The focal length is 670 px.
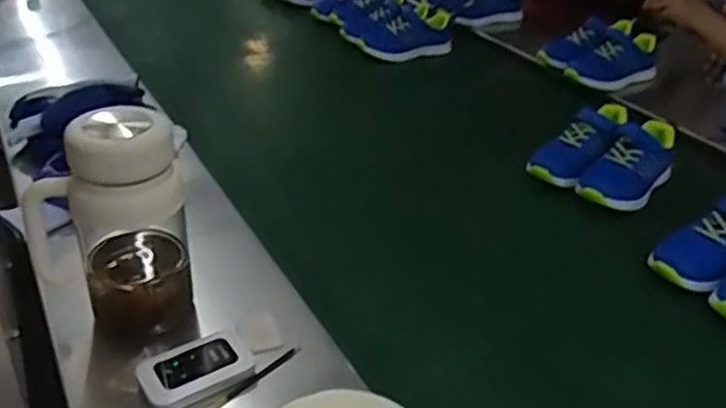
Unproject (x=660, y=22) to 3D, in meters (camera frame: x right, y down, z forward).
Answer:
(0.583, -0.356, 1.310)

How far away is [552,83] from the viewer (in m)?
1.244

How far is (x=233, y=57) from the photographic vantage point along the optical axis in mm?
1664

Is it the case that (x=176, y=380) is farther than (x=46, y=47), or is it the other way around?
(x=46, y=47)

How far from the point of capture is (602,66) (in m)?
1.261

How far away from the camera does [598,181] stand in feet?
3.116

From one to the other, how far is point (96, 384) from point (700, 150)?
96.5 cm

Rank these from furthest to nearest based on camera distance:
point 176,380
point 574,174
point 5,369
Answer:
point 574,174 → point 5,369 → point 176,380

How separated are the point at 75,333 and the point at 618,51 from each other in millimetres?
1071

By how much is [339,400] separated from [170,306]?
0.219 meters

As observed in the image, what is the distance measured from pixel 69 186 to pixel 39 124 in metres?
0.425

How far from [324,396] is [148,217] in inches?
8.82

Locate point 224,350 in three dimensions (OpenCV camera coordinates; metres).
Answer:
(-0.129, 0.136, 0.625)

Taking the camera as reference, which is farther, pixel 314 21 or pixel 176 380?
pixel 314 21

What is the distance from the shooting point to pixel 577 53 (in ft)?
4.209

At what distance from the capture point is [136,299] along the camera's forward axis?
0.645 meters

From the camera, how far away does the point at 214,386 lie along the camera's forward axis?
0.594m

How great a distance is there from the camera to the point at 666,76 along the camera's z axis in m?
1.533

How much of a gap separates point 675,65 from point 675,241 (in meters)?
0.846

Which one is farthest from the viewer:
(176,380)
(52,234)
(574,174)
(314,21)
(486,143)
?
(314,21)

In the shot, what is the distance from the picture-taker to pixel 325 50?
1.533 m

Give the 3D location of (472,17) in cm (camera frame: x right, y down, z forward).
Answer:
(24.7, -42.0, 150.1)

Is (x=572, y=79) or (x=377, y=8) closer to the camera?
(x=572, y=79)
